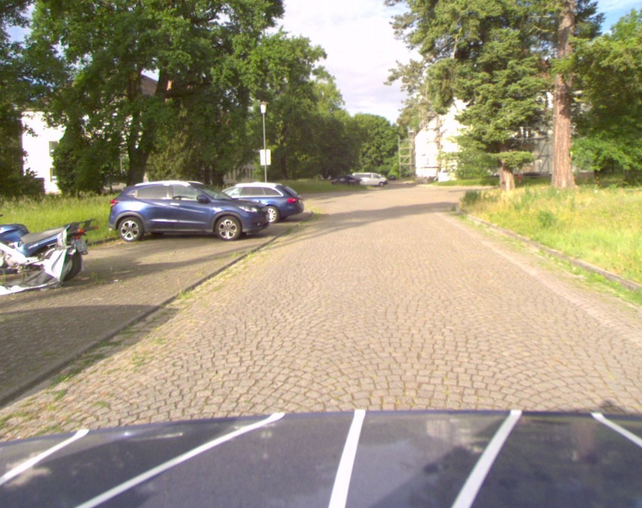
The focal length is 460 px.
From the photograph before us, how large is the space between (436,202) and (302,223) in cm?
1065

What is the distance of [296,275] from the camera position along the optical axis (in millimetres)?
8170

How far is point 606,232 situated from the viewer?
8.95 meters

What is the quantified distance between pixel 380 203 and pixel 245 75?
13346 mm

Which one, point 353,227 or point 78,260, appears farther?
point 353,227

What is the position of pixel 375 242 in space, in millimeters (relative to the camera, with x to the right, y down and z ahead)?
(1388, -325, 11540)

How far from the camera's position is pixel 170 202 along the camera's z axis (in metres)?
12.4

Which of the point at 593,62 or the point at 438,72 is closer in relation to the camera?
the point at 593,62

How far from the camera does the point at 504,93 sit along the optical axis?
2099cm

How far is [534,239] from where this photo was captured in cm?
992

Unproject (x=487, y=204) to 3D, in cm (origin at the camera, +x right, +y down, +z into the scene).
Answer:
(663, -195, 1768)

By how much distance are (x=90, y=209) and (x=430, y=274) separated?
40.6 feet

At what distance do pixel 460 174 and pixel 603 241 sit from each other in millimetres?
46891

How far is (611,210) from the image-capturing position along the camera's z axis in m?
12.2

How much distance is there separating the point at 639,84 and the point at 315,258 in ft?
54.8

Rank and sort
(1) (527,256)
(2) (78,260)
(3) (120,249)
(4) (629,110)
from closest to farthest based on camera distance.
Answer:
(2) (78,260), (1) (527,256), (3) (120,249), (4) (629,110)

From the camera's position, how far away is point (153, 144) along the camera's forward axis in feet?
109

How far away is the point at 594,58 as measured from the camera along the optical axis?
17.1 m

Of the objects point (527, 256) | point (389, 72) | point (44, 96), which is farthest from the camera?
point (389, 72)

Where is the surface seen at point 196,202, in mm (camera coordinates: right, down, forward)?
(-3590, -1550, 13882)

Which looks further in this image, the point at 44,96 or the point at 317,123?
the point at 317,123

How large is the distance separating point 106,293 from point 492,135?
19.3 meters

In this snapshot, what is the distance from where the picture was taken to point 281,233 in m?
14.8
